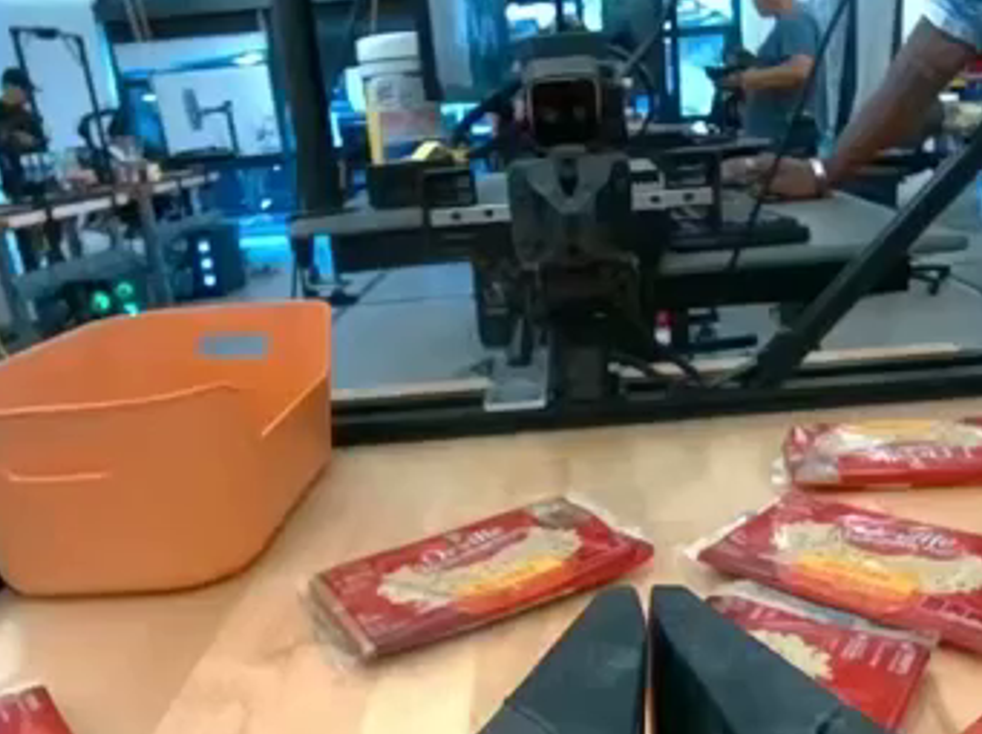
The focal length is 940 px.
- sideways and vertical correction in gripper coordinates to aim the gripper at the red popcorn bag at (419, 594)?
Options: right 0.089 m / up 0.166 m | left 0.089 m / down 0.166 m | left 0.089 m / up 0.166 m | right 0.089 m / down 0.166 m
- left 0.089 m / down 0.166 m
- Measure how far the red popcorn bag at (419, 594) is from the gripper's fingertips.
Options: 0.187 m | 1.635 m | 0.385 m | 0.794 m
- 0.385 m
